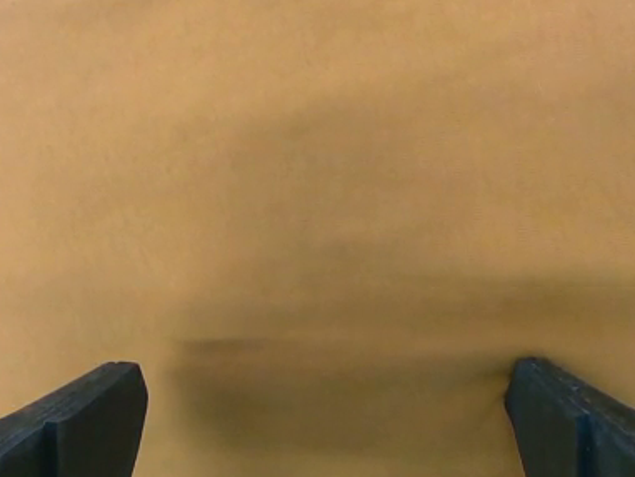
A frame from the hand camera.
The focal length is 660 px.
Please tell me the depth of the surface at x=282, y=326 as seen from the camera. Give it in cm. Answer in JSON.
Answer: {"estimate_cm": 16.1}
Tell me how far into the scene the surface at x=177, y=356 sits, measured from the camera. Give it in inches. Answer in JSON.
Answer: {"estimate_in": 6.6}
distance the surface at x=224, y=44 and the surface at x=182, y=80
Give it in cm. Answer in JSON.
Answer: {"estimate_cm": 1.4}
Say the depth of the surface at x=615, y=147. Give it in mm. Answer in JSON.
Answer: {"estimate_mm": 141}
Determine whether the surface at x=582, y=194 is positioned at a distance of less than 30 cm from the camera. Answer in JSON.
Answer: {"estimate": true}
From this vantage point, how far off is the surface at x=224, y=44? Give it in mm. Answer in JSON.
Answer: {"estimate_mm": 161}
